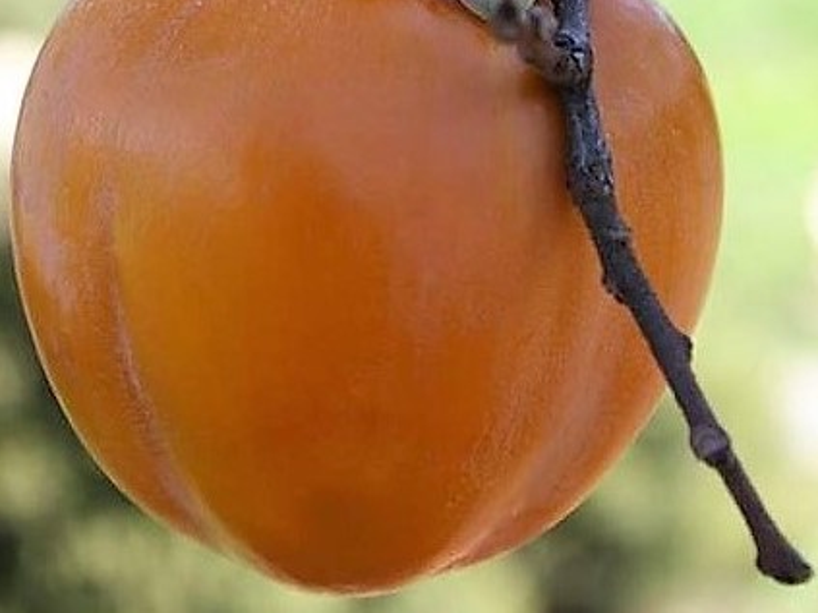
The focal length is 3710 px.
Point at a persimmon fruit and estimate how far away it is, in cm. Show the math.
Pixel: (343, 252)
Opposite edges: (18, 136), (656, 374)
Apparent size = sqrt((656 - 18)^2 + (374 - 136)^2) = 681 px
Real size: about 7.0 cm
Distance = focal length * real size / apparent size = 3710 * 7.0 / 681 = 38.1 cm
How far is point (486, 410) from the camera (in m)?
0.38
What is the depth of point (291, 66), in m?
0.37
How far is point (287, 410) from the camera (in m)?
0.38
